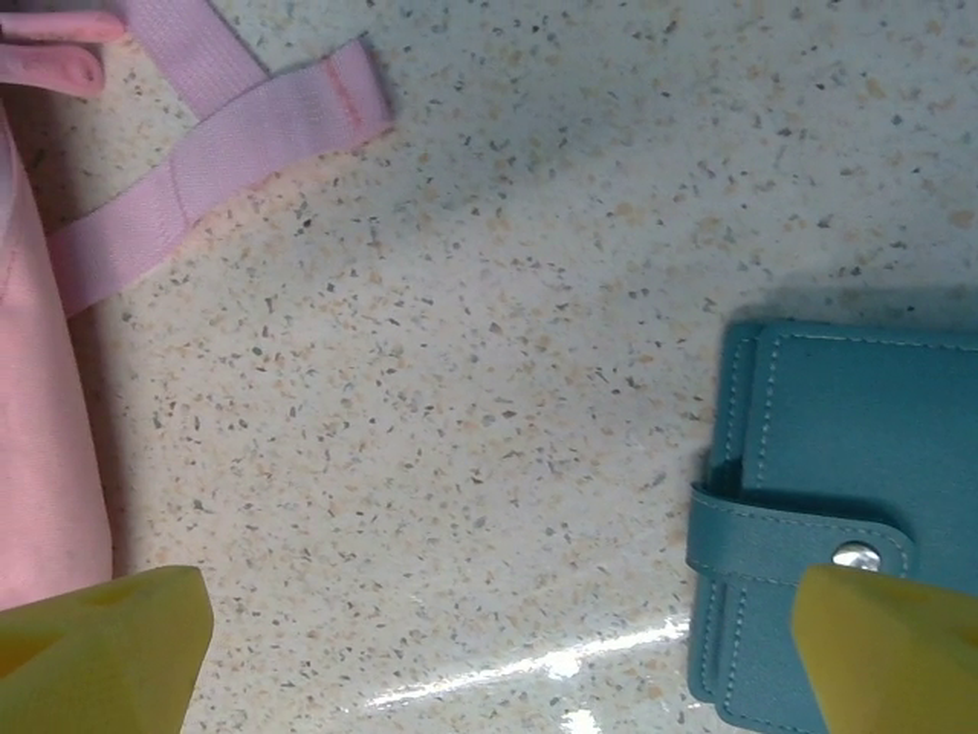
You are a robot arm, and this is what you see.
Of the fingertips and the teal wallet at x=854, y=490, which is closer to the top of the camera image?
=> The teal wallet at x=854, y=490.
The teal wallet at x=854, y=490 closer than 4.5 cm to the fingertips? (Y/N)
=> N.
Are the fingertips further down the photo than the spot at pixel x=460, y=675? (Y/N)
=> N.
